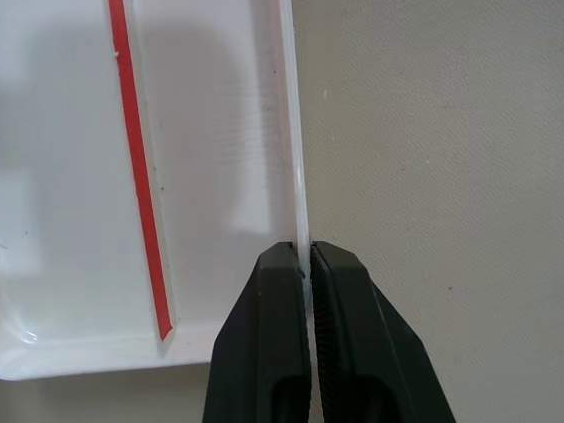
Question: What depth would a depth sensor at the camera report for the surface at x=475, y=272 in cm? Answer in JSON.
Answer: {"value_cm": 11.7}

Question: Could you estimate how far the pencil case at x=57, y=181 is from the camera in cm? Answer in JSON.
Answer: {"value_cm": 11.5}

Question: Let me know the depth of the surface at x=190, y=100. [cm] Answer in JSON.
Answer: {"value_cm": 11.2}

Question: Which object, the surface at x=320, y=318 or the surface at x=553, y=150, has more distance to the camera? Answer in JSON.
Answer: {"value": "surface at x=553, y=150"}

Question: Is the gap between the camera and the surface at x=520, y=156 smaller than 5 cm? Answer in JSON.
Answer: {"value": false}

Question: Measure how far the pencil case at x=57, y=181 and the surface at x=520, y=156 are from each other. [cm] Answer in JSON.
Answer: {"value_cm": 13.4}

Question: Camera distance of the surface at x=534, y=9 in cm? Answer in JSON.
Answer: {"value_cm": 10.8}

